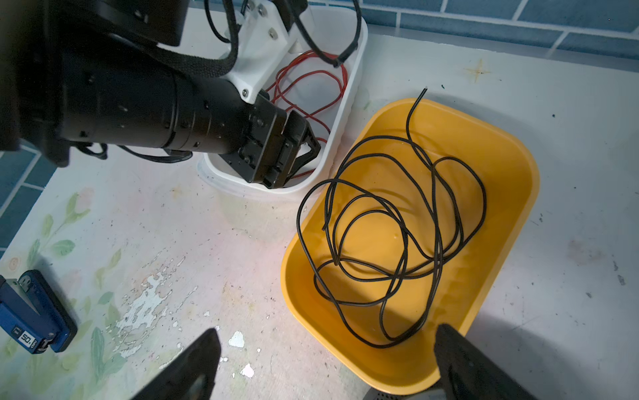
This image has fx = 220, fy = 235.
Q: Against the smooth white plastic tub at pixel (314, 92), is the yellow tub at pixel (398, 370) nearer to or farther from the camera? Reply closer or farther.
A: Closer.
Q: Which sideways move, left or right, gets the gripper away from the smooth white plastic tub at pixel (314, 92)?
A: Right.
Q: is the yellow tub at pixel (398, 370) sitting to the right of the fingers?
A: Yes.
Q: Which way, up or down in the image, would the yellow tub at pixel (398, 370) have to slide to end up at the smooth white plastic tub at pixel (314, 92)?
A: Up.
